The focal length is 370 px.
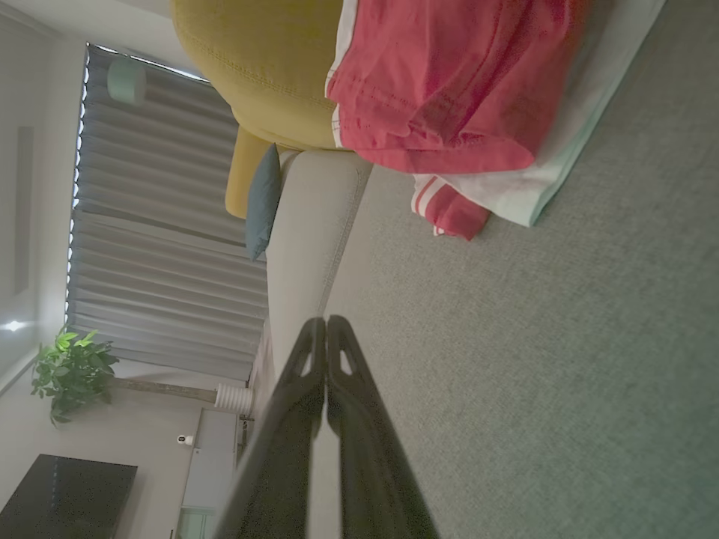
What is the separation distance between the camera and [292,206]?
1.178 metres

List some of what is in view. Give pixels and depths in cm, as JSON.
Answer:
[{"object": "garment", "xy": [450, 96], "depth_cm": 16.9}]

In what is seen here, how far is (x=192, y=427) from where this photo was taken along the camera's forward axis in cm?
324.7

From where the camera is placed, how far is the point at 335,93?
0.248 metres

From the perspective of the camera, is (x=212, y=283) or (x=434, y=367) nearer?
(x=434, y=367)

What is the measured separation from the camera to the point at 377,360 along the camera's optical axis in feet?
0.892

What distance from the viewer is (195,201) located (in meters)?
3.600

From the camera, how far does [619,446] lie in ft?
0.406

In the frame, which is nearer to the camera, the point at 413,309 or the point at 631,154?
the point at 631,154

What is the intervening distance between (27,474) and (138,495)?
783 mm

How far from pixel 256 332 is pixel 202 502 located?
206.9cm

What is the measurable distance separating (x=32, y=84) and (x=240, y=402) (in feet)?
10.685

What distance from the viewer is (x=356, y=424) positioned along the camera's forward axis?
69 mm

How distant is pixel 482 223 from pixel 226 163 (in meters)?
3.777

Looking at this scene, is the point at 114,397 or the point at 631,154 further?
the point at 114,397

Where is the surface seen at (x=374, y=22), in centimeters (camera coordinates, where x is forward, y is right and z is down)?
(23.3, 0.9, -14.7)

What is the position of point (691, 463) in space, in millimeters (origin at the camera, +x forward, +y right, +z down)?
(107, 96, 56)

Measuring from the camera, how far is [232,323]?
404.4cm
